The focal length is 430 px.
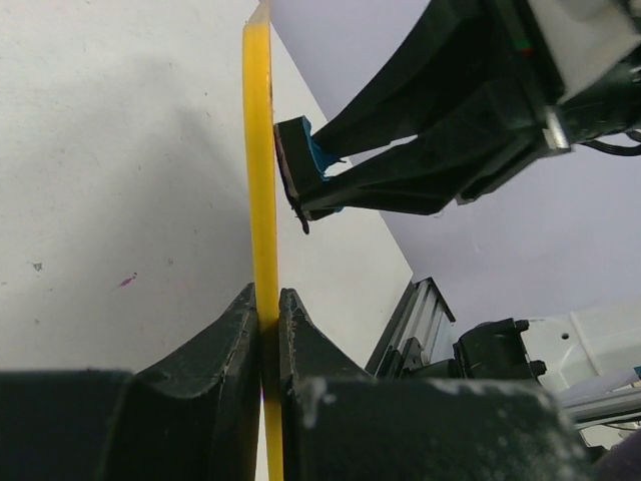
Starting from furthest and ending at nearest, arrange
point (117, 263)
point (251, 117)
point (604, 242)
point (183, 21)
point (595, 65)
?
point (604, 242) > point (183, 21) > point (117, 263) > point (595, 65) > point (251, 117)

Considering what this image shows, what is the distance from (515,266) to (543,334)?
31.4cm

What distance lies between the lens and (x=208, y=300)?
12.63 inches

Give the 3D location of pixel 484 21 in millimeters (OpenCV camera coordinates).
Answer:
(66, -89, 181)

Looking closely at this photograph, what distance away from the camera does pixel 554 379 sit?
1.386ft

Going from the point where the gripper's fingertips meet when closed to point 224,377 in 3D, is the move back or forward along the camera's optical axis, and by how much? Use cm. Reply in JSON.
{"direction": "back", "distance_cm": 7.6}

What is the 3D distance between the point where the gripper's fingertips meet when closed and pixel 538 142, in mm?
120

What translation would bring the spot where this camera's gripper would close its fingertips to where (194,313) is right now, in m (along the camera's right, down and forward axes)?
(-0.073, 0.033, 0.156)

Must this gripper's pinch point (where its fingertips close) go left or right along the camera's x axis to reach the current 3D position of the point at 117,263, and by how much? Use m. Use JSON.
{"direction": "left", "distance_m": 0.113}

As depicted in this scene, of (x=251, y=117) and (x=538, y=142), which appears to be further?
(x=538, y=142)

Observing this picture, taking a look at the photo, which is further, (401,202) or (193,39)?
(193,39)

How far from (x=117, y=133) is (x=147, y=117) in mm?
44

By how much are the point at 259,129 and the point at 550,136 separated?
0.13m

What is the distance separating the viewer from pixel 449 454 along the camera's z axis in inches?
1.22

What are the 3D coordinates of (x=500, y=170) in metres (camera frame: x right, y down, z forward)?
(0.085, -0.033, 0.212)

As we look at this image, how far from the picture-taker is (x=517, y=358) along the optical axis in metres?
0.44

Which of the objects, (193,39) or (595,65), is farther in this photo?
(193,39)

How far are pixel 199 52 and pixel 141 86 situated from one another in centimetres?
13.6

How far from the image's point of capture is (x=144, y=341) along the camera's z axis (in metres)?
0.26

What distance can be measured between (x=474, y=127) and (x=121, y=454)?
17.6cm

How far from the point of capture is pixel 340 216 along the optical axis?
59.5 centimetres

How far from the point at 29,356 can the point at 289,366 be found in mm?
185

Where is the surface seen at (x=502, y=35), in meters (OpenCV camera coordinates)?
(0.070, -0.079, 0.173)

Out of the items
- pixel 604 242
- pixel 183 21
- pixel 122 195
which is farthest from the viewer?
pixel 604 242

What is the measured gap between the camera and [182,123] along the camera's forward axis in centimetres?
39.1

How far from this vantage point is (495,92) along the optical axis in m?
0.17

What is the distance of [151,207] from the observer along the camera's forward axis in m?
0.31
